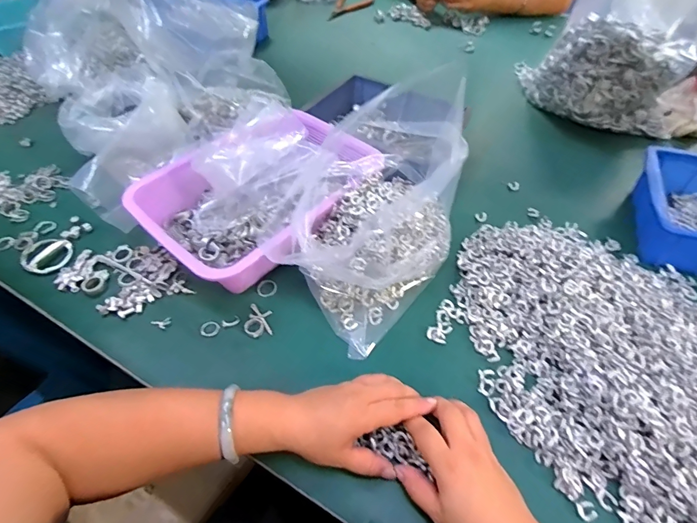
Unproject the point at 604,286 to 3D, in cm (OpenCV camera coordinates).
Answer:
(29.7, 2.9, 46.4)

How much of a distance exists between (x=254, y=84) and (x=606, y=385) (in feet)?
2.349

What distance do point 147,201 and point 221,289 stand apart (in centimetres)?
15.9

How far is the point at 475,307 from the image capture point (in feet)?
1.582

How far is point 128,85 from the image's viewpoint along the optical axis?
703 mm

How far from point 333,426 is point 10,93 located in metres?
0.918

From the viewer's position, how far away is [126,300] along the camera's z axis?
0.498 meters

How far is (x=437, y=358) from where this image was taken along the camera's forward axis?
17.76 inches

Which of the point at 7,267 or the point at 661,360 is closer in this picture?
the point at 661,360

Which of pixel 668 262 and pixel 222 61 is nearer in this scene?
pixel 668 262

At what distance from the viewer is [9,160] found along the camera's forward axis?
75.2 centimetres

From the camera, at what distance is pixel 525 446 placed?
0.383 meters

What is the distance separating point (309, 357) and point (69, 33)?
0.771m

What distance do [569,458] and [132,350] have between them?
47.4cm

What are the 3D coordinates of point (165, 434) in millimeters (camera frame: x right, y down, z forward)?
(-149, 141, 328)

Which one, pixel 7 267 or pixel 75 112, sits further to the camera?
pixel 75 112

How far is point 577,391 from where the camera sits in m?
0.395

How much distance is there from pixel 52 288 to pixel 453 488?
20.57 inches

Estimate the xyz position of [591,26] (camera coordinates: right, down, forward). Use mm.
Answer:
(391, -377, 643)

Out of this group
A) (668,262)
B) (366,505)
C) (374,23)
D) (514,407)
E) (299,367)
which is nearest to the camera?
(366,505)

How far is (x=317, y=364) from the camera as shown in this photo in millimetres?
450

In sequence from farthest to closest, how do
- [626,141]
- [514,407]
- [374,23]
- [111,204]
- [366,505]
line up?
[374,23] → [626,141] → [111,204] → [514,407] → [366,505]

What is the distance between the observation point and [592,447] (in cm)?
36.8
